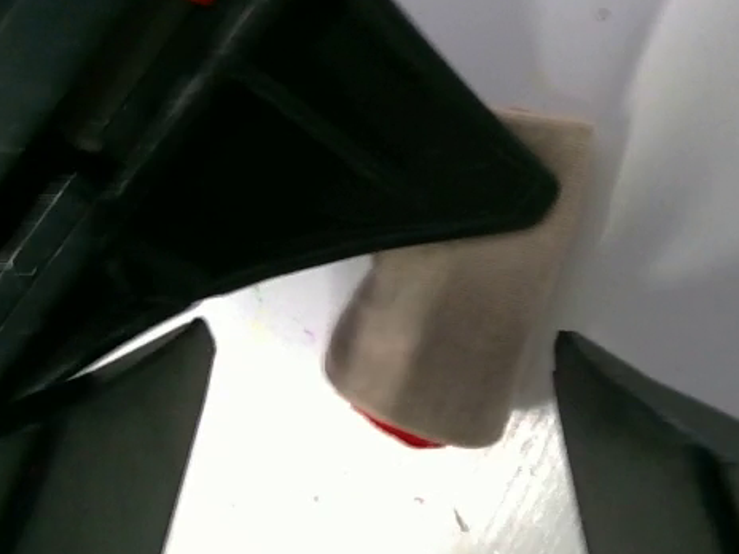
Say which is nearer to the lens: pixel [93, 550] or pixel [434, 228]. Reply in plain English.
Pixel [93, 550], by the look of it.
the depth at pixel [481, 354]? Reply in plain English.
The camera is 15.0 cm from pixel [481, 354].
Range to pixel [478, 352]? Reply in plain English.
Looks like 14.9 cm.
How do pixel [308, 459] and pixel [481, 542] compare, which is closer to the camera? Reply in plain English.
That's pixel [481, 542].
Range to pixel [669, 26]? Reply in plain English.
Pixel [669, 26] sits about 14.3 cm away.
